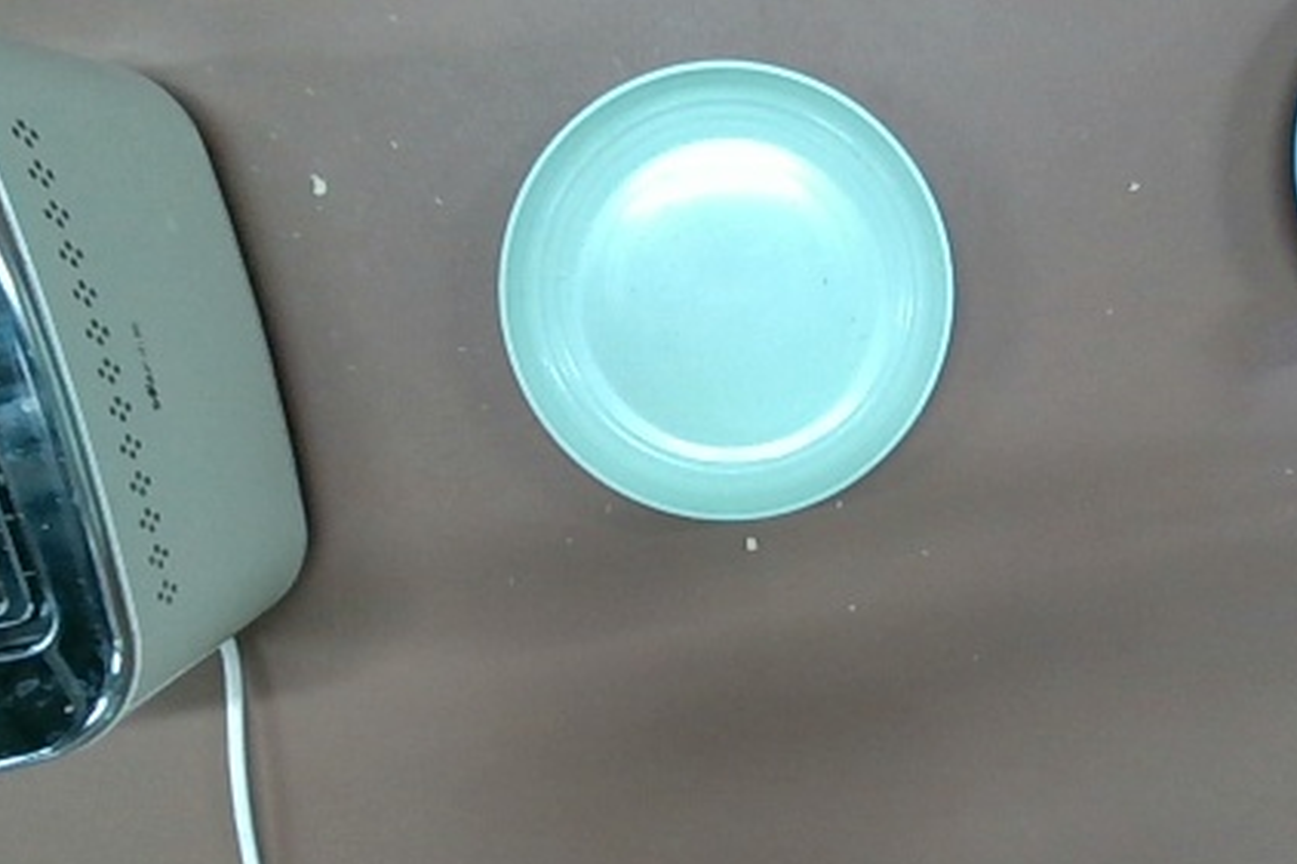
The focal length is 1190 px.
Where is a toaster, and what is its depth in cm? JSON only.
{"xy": [50, 487], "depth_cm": 37.5}
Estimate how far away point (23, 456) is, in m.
0.371
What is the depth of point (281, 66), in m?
0.517
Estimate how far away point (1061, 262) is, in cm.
54.3
